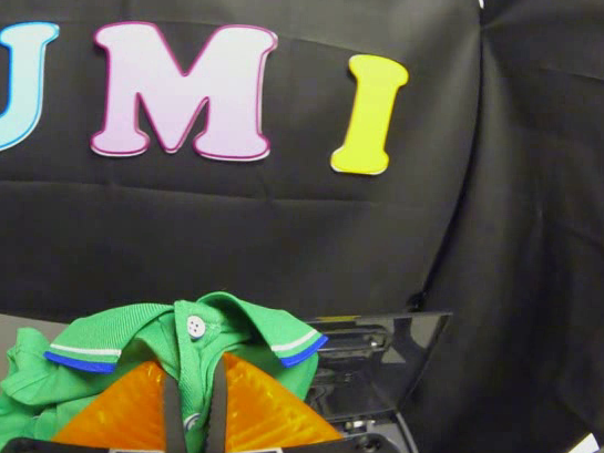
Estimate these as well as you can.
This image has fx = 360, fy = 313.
Tell me which of point (190, 12) and point (425, 266) sits nearer to the lens.
A) point (190, 12)
B) point (425, 266)
Answer:
A) point (190, 12)
Tell me the distance from the camera to point (108, 168).
A) 7.0 in
B) 25.5 in
C) 13.3 in
Answer:
B) 25.5 in
Determine whether point (293, 59) is positioned at a distance of less than 40 in from the camera.
A) Yes
B) No
Answer:
A) Yes
Range to point (393, 0)?
A) 27.4 in
B) 41.9 in
Answer:
A) 27.4 in
